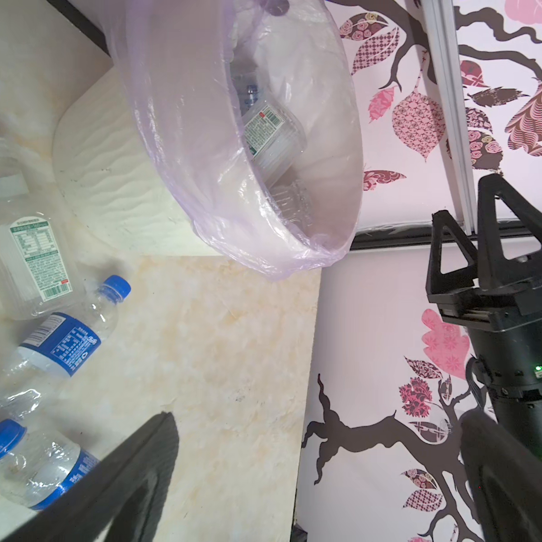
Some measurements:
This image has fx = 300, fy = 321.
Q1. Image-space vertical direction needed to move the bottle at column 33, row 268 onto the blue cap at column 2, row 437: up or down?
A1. down

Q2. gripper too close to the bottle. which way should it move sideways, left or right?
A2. right

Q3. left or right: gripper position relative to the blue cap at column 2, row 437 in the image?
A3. right

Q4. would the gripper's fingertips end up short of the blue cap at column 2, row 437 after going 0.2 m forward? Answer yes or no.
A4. no

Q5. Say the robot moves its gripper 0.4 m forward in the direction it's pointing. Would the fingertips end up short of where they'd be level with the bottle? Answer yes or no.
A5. no

